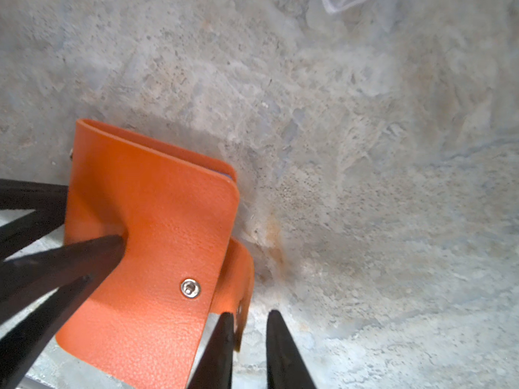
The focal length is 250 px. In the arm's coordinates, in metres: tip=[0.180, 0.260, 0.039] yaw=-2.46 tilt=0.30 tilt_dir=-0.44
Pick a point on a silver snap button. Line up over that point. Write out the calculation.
Silver snap button: pixel (190, 285)
Going straight down, the gripper lands at: (245, 313)
Error right in the picture ≈ -0.022 m
Error up in the picture ≈ 0.009 m
Picture right, in the arm's axes = (cos(yaw), sin(yaw)) = (cos(-2.46), sin(-2.46)) = (-0.777, -0.630)
Picture up, in the arm's axes = (-sin(yaw), cos(yaw)) = (0.630, -0.777)
Move = error right × picture right + error up × picture up = -0.022 × (-0.777, -0.630) + 0.009 × (0.630, -0.777) = (0.023, 0.007) m
New position = tip + move = (0.180, 0.260) + (0.023, 0.007) = (0.203, 0.267) m
Distance to move = √(0.023² + 0.007²) = 0.024 m
Lined up to begin with (within 0.02 m)? 0.024 ≥ 0.02, so no
